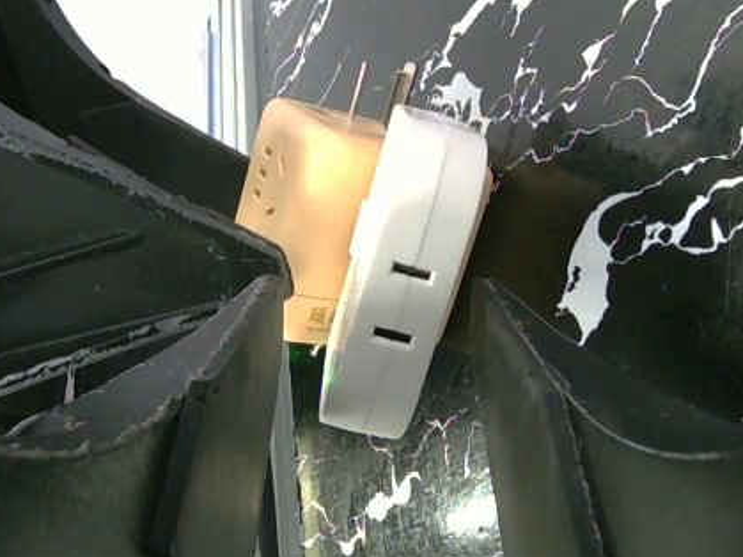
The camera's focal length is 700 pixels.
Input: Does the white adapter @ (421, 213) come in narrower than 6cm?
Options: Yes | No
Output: Yes
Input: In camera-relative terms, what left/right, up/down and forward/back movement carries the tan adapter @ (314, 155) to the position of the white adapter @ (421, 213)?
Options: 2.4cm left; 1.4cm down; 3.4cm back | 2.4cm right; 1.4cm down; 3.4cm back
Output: 2.4cm right; 1.4cm down; 3.4cm back
